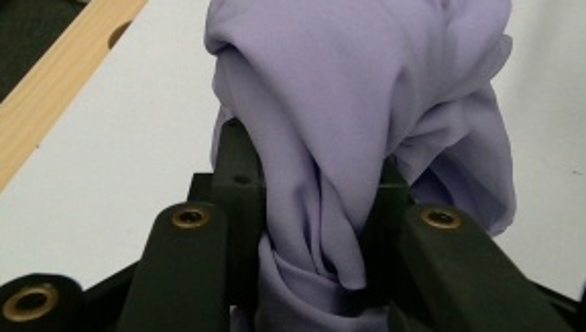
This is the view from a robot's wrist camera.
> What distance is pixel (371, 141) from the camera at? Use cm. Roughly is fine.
8 centimeters, roughly.
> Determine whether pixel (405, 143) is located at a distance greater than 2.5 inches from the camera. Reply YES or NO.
YES
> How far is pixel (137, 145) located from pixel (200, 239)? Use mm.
~292 millimeters
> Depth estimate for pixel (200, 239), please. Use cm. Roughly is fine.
The camera is 7 centimeters from pixel (200, 239).
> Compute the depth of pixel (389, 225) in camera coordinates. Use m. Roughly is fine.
Somewhere near 0.09 meters.
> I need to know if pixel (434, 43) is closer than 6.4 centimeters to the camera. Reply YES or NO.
NO
